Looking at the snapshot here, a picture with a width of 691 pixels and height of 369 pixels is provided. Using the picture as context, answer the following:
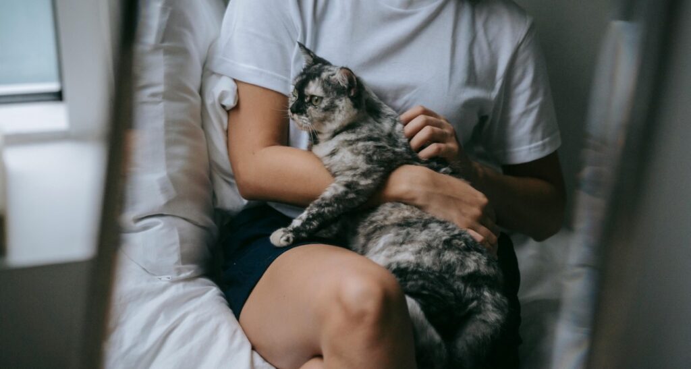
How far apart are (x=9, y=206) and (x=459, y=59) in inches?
33.4

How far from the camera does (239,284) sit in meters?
0.85

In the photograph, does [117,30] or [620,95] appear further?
[620,95]

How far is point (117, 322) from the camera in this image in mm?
820

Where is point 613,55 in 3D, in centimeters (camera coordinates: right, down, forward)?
(18, -8, 38)

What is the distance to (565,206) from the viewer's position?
1.07 metres

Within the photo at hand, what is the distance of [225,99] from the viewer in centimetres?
88

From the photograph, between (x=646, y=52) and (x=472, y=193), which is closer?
(x=646, y=52)

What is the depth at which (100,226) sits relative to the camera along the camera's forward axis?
0.29 meters

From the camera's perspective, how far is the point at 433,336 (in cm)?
69

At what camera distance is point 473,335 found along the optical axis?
72 centimetres

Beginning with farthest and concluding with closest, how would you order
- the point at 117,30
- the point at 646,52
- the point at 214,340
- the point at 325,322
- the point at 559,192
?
the point at 559,192
the point at 214,340
the point at 325,322
the point at 646,52
the point at 117,30

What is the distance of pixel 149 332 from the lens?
0.81 m

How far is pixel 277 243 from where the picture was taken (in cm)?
81

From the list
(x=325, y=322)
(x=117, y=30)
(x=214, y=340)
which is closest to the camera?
(x=117, y=30)

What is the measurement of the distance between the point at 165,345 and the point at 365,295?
13.4 inches

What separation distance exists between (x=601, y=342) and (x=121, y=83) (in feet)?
1.13

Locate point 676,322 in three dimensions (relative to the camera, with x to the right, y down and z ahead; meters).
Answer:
(0.57, 0.24, 1.00)

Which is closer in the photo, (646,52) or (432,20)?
(646,52)

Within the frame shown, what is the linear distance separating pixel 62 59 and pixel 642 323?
1169mm

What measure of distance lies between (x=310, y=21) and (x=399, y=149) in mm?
229

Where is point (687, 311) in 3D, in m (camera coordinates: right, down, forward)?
(0.59, 0.22, 0.99)

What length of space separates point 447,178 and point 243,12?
386 mm
